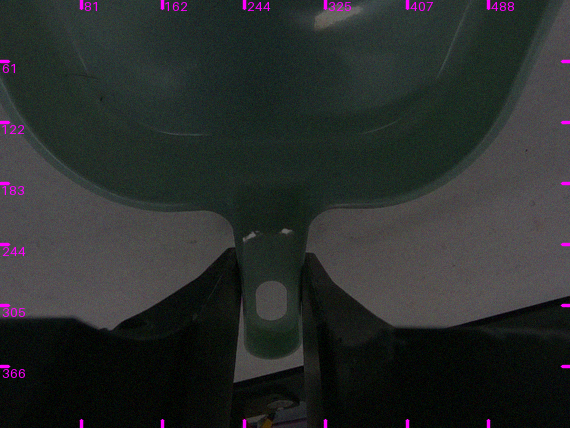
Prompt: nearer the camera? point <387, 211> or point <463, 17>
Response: point <463, 17>

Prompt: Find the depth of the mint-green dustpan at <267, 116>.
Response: approximately 125 millimetres

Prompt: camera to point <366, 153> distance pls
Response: approximately 125 millimetres

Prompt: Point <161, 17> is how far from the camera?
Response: approximately 103 millimetres

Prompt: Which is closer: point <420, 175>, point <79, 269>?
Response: point <420, 175>

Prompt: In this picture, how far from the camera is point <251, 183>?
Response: approximately 116 millimetres

